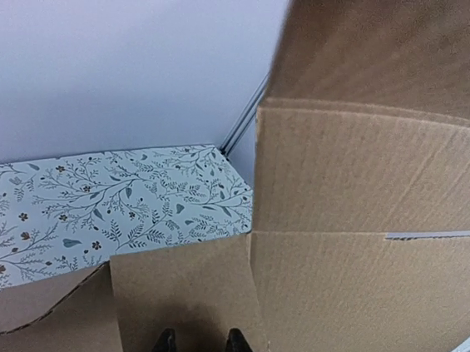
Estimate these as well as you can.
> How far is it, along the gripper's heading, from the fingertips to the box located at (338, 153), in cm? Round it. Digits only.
1
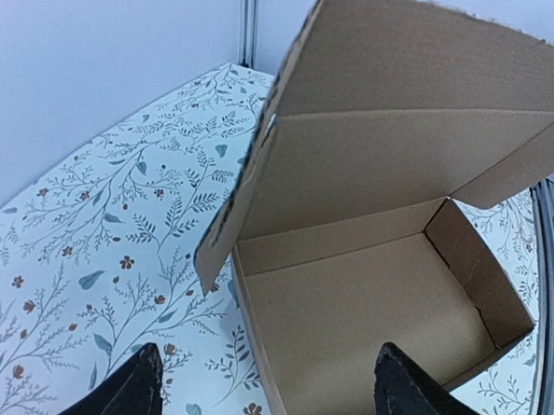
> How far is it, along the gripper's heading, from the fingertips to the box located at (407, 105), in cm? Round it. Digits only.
6
